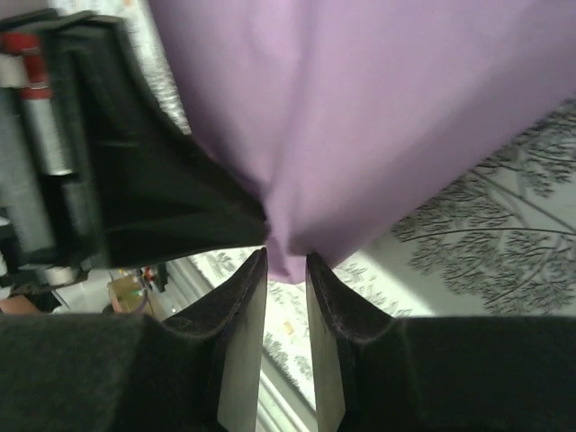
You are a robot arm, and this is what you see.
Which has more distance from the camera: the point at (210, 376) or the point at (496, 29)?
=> The point at (496, 29)
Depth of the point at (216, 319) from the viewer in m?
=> 0.077 m
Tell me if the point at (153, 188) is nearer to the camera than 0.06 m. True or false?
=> False
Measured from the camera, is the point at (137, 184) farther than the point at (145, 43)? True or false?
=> False
